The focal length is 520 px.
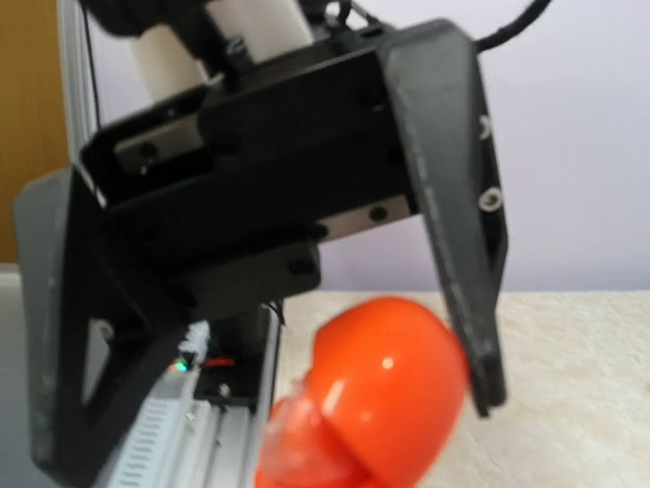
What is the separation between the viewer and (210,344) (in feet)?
1.940

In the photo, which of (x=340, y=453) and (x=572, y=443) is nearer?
(x=340, y=453)

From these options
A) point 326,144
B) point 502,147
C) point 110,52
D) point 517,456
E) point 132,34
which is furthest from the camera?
point 502,147

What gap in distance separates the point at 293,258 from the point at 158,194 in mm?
44

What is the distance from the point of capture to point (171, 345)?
0.156m

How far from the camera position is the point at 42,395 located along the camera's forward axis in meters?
0.097

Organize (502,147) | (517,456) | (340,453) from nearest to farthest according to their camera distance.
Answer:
(340,453) < (517,456) < (502,147)

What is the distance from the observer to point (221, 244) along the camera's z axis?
15.6 cm

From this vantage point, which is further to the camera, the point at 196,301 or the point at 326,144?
the point at 196,301

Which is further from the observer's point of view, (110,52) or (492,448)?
(110,52)

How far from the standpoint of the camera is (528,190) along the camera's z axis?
0.769m

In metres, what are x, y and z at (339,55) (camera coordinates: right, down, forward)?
(0.005, -0.046, 0.121)

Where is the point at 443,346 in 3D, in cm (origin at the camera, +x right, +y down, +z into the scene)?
(1.9, 1.6, 8.0)

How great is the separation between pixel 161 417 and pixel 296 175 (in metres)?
0.421

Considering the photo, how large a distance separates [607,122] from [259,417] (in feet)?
2.180

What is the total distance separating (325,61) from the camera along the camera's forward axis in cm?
12.0

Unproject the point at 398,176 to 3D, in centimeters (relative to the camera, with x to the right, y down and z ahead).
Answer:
(2.2, -1.9, 14.5)

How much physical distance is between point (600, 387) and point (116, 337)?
1.842ft

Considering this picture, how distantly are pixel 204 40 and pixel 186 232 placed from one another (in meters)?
0.056

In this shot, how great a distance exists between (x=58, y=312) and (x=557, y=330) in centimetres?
67.6

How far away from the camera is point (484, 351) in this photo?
0.245 ft

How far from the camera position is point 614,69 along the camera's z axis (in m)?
0.702

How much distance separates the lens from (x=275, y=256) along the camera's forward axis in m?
0.154
